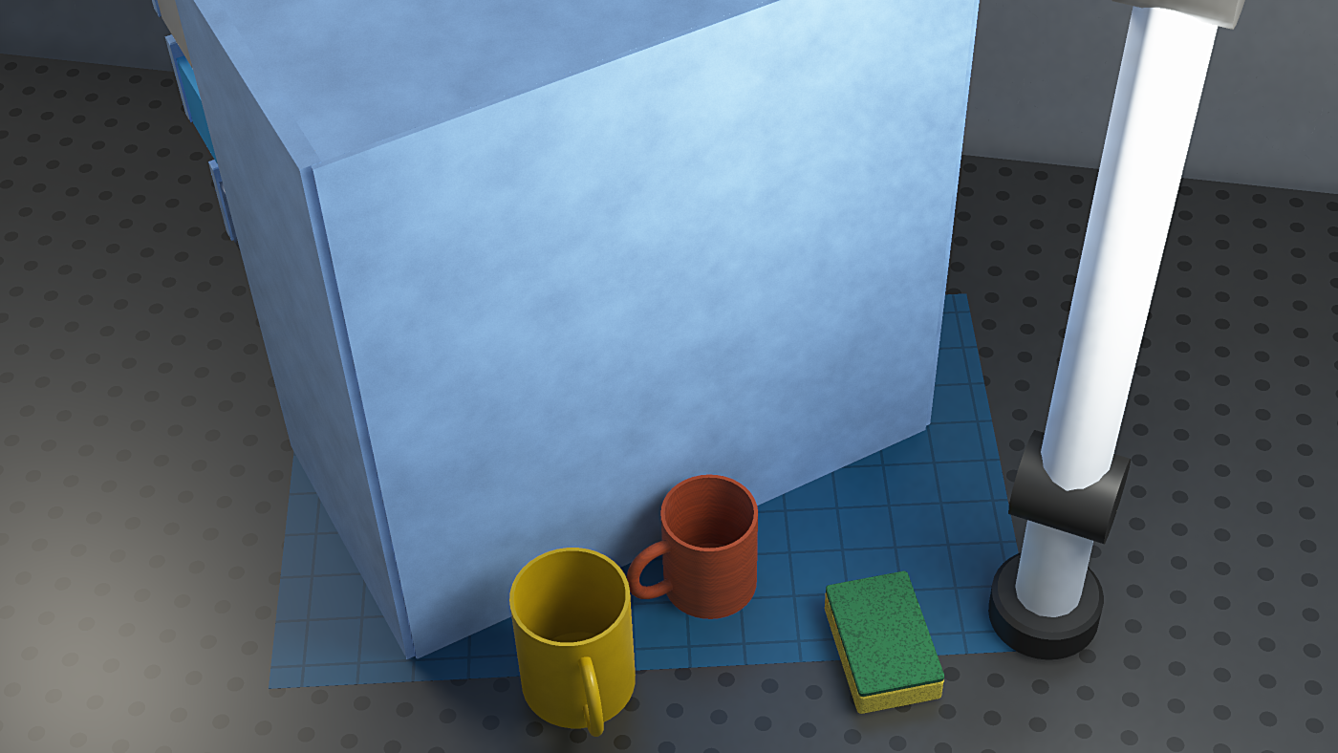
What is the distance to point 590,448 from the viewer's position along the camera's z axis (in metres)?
1.46

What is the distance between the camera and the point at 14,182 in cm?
190.9

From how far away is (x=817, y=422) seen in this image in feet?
5.20

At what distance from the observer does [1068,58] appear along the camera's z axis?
1.89 meters

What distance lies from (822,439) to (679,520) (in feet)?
0.46

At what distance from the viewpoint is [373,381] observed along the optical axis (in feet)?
4.25

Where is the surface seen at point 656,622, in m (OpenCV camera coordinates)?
(-0.010, 0.193, 1.549)

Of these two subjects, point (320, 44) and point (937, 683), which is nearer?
point (320, 44)

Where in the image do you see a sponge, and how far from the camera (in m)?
(883, 642), 1.496 m

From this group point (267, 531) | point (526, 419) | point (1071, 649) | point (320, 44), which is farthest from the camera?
point (267, 531)

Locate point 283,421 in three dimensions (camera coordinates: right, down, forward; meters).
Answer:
(-0.331, 0.039, 1.697)

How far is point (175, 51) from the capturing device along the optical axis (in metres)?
1.58

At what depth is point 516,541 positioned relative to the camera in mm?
1493

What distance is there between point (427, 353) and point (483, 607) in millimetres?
297

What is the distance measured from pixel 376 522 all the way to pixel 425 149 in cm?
33.3

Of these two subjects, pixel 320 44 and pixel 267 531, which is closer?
pixel 320 44

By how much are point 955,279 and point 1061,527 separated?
0.43 m

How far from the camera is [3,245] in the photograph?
1851 mm
